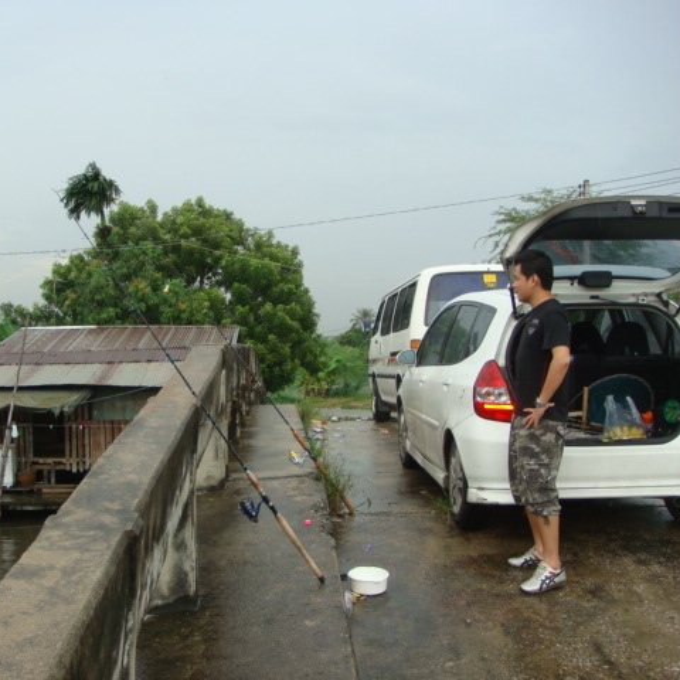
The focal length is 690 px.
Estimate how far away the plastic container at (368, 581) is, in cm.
359.8
